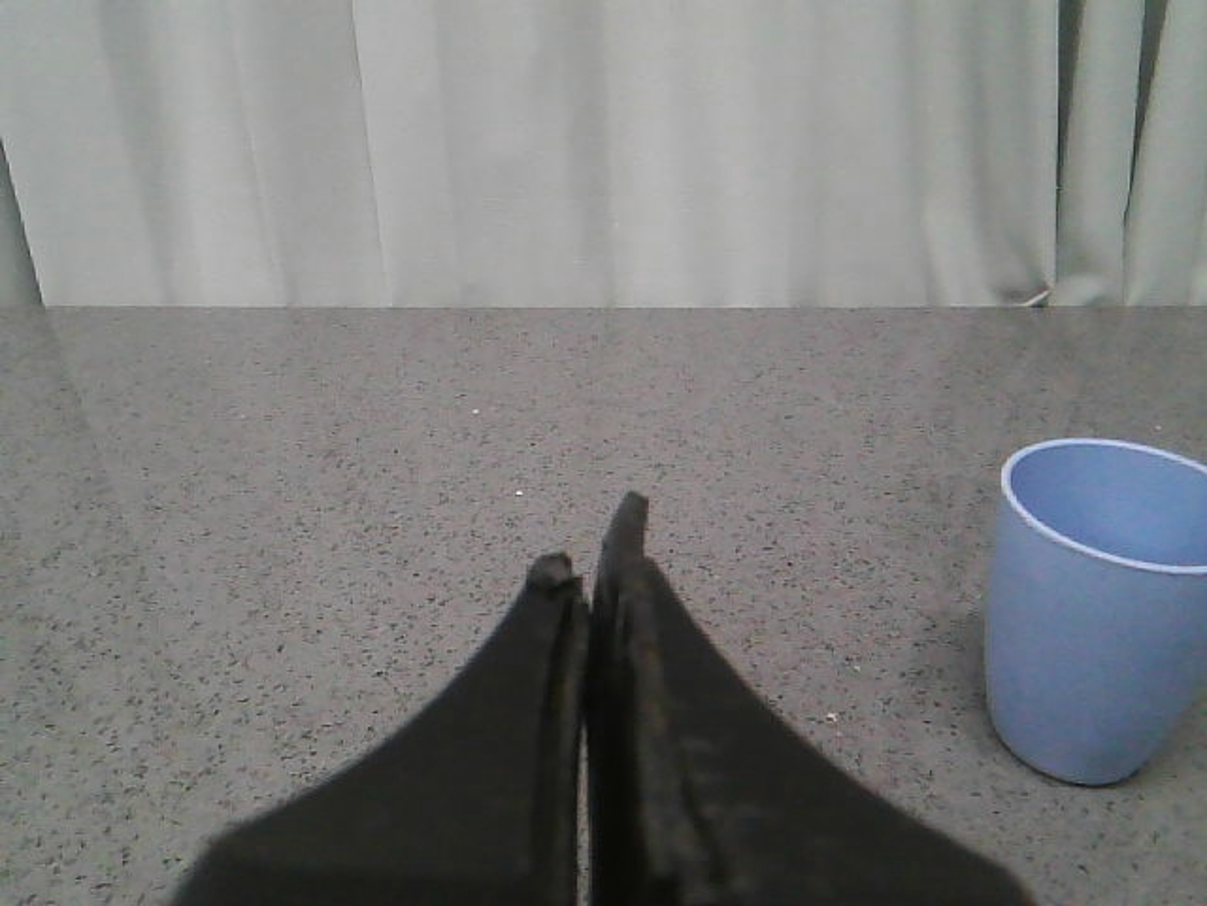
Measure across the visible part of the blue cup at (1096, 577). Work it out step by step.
Physical size: about 12.0 cm
Edge pixels: (1096, 440), (1096, 784)
Size in pixels = 784 - 440 = 344 px
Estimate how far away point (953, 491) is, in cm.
50.2
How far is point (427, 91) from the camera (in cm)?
67.2
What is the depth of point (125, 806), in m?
0.332
